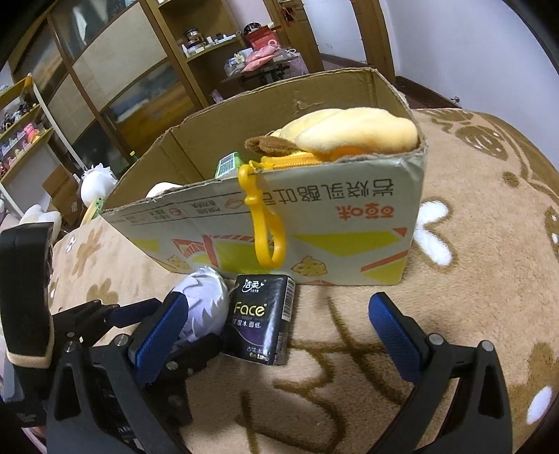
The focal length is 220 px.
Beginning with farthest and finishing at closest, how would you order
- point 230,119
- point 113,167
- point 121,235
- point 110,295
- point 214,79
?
1. point 113,167
2. point 214,79
3. point 121,235
4. point 110,295
5. point 230,119

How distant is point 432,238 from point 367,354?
0.104m

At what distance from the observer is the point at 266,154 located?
0.103 metres

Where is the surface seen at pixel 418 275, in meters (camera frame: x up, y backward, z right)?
(-0.032, -0.134, 0.102)

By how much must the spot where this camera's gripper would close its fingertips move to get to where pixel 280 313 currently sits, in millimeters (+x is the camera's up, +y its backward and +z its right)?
(-19, -11, 0)

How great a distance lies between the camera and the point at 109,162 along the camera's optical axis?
4.327ft

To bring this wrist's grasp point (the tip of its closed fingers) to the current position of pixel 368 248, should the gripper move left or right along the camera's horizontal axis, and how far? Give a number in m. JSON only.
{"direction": "right", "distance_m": 0.046}

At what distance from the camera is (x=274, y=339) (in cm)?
12.9

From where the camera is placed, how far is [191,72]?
0.874 metres

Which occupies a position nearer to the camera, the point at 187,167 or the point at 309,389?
the point at 309,389

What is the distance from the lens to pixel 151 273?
0.236 meters

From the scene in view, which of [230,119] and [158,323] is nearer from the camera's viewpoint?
[158,323]

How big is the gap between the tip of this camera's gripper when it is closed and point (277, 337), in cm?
3.4

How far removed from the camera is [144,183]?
20.1 centimetres

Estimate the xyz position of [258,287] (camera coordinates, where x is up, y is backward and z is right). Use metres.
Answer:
(-0.041, -0.153, -0.015)

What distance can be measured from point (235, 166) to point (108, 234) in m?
0.404

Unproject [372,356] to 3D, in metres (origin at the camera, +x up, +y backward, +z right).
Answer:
(-0.080, -0.113, 0.060)

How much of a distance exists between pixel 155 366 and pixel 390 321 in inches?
4.01

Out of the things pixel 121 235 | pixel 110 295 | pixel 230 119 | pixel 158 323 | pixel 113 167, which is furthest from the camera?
pixel 113 167

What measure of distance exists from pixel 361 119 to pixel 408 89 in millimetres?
2050

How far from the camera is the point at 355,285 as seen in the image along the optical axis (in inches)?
5.92

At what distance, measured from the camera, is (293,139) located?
0.097 m

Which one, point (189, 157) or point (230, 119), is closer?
point (230, 119)

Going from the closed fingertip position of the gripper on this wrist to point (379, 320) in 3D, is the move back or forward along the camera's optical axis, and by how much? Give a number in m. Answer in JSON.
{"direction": "back", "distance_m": 0.037}

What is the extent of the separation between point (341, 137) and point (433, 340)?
0.087 metres

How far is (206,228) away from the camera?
12.1 cm

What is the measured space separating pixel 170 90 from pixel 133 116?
13.40 inches
